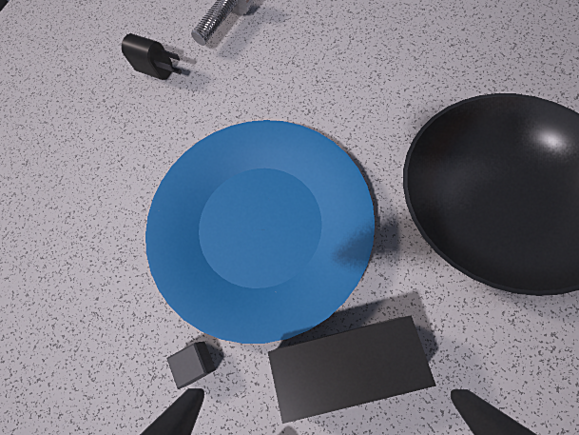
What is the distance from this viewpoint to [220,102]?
12.14 inches

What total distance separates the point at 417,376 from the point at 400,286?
66mm

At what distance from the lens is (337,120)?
11.37 inches

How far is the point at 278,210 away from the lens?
0.869 feet

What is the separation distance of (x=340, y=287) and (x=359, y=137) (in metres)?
0.128

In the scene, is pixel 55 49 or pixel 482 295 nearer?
pixel 482 295

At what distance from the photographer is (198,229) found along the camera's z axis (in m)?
0.267

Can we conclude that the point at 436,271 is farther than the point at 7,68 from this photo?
No

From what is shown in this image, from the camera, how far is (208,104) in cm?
30.9

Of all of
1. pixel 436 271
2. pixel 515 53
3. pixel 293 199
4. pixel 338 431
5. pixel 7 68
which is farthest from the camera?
pixel 7 68

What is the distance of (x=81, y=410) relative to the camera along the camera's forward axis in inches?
9.39

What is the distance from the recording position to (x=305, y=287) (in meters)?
0.239

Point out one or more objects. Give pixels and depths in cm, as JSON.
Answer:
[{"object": "bolt", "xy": [221, 9], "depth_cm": 31.1}, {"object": "cube", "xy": [190, 364], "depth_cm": 22.0}, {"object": "plate", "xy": [260, 231], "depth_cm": 26.1}, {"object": "bowl", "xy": [504, 191], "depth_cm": 25.0}, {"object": "plug", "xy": [148, 56], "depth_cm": 29.1}, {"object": "block", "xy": [349, 368], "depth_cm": 19.4}]

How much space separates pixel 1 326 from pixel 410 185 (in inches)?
13.13

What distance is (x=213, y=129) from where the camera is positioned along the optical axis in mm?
300

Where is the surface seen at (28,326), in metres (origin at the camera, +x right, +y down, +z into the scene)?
(-0.205, 0.085, 0.262)

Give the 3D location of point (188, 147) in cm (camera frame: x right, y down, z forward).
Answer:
(-9.0, -6.3, 29.7)

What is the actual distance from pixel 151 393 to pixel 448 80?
0.340 metres
